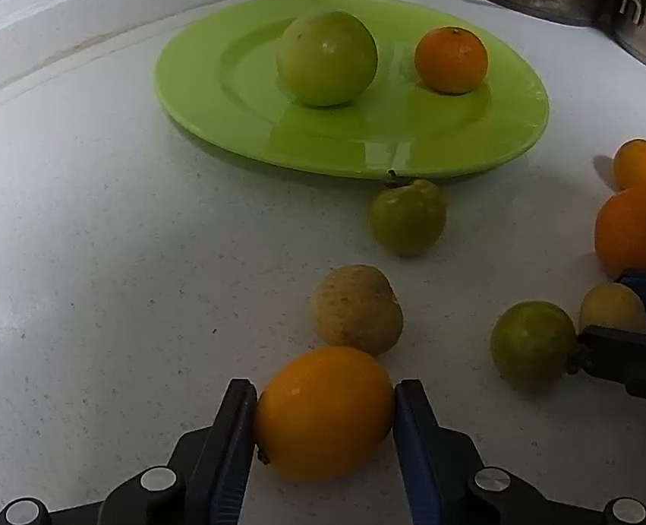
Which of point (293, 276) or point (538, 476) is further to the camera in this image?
point (293, 276)

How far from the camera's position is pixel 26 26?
25.0 centimetres

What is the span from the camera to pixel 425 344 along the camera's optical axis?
0.500ft

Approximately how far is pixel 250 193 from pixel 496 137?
118 mm

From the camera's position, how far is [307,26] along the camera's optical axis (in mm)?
203

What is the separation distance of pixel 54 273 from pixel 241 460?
119 millimetres

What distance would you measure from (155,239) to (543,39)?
36.8 centimetres

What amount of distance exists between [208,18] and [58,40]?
11.9 cm

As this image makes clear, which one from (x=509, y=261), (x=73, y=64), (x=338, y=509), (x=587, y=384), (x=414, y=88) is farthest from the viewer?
(x=73, y=64)

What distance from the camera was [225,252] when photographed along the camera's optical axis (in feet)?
0.572

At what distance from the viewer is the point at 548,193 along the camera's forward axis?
8.18 inches

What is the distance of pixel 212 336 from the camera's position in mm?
151

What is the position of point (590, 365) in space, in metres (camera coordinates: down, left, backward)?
(0.033, -0.088, -0.132)

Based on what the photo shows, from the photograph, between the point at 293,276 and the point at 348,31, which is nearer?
the point at 293,276

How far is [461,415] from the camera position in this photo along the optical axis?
136 mm

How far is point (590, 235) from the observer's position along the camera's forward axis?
0.629ft

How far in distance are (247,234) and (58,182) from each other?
10.3 cm

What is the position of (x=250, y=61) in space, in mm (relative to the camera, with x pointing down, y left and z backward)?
(-122, 44, -262)

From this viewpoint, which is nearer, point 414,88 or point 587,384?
point 587,384

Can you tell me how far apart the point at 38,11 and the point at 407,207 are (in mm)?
295

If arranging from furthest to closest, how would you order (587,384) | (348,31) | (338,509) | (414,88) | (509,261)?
(414,88) → (348,31) → (509,261) → (587,384) → (338,509)

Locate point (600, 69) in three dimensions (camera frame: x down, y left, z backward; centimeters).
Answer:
(-16.7, -23.8, -32.6)

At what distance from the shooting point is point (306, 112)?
0.226 meters
